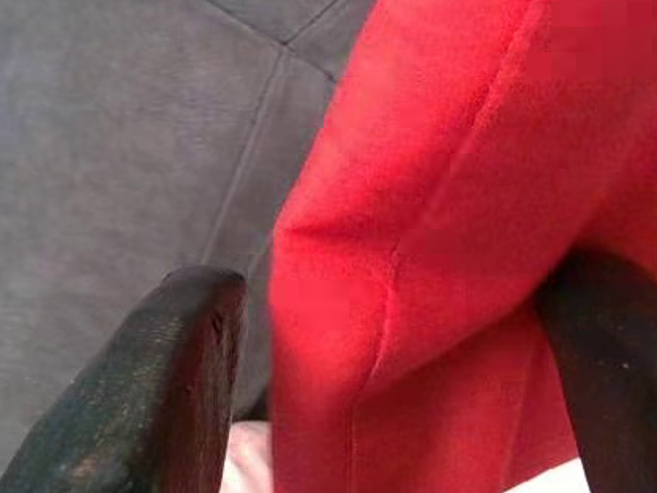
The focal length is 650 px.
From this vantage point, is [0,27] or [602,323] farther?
[0,27]

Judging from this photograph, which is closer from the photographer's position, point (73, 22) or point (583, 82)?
point (583, 82)

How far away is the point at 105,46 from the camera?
1.307 feet

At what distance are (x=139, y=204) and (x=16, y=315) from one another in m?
0.099

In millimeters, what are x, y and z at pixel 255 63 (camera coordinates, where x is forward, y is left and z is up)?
(392, 44, 110)

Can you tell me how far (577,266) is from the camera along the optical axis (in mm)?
84

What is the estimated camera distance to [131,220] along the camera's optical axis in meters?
0.387

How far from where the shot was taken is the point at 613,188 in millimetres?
83

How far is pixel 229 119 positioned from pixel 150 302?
0.319 meters

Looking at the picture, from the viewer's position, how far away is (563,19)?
0.062 m

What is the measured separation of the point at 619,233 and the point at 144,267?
0.339m

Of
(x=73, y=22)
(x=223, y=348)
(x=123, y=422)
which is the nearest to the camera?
(x=123, y=422)

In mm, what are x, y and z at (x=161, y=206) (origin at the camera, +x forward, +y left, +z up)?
(388, 99, 24)

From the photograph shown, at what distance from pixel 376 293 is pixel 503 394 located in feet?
0.124

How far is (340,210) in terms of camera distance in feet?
0.249

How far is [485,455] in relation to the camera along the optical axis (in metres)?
0.107

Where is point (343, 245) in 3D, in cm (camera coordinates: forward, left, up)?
(7.8, -0.2, 0.0)

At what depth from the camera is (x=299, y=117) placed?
402 mm

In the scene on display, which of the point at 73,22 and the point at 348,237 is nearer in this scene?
the point at 348,237

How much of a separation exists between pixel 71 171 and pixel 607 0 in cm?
37.4

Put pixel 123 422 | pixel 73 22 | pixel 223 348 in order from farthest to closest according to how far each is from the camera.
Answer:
pixel 73 22
pixel 223 348
pixel 123 422

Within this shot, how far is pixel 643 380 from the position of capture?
0.067 metres

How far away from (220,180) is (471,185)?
1.096 feet
